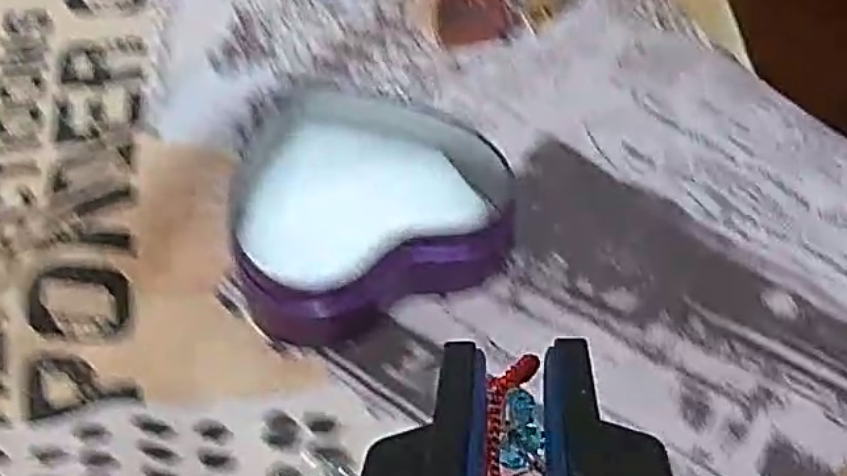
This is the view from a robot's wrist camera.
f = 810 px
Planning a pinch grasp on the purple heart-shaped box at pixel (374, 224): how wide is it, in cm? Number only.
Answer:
10.0
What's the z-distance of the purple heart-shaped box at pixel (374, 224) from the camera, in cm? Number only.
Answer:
27.4
